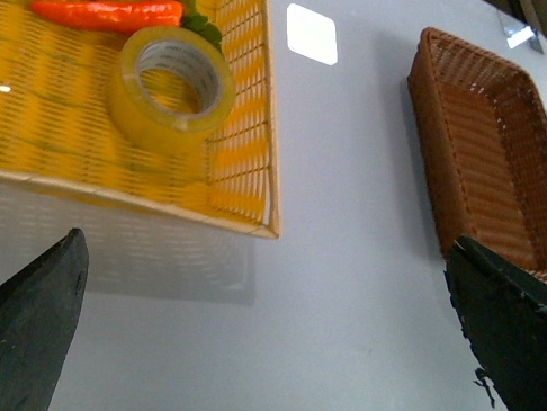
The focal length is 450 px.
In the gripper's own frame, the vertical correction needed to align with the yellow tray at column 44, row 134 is 9.8cm down.
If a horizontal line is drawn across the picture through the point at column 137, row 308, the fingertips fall above it.
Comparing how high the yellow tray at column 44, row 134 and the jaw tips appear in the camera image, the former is higher.
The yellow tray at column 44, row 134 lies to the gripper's left.
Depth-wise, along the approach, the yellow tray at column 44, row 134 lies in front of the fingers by 24.7cm.
